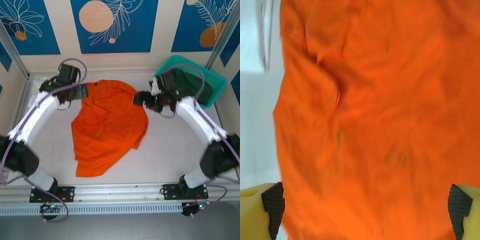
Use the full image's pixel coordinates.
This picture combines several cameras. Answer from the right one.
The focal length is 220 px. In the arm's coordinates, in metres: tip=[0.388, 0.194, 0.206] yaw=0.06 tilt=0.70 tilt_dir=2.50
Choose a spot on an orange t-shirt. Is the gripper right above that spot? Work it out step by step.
Orange t-shirt: at (398, 111)
Spot straight below the gripper: (452, 141)
Gap right in the picture ~ -0.071 m
Gap up in the picture ~ 0.033 m
Picture right, in the arm's axes = (cos(yaw), sin(yaw)) = (cos(0.06), sin(0.06)) = (0.998, 0.060)
Picture up, in the arm's axes = (-sin(yaw), cos(yaw)) = (-0.060, 0.998)
Move = gap right * picture right + gap up * picture up = -0.071 * (0.998, 0.060) + 0.033 * (-0.060, 0.998) = (-0.073, 0.029) m
Target = tip + move = (0.388, 0.194) + (-0.073, 0.029) = (0.315, 0.223) m
Length of the move = sqrt((-0.073)**2 + 0.029**2) = 0.079 m
Lined up (within 0.02 m)? 0.079 >= 0.02, so no
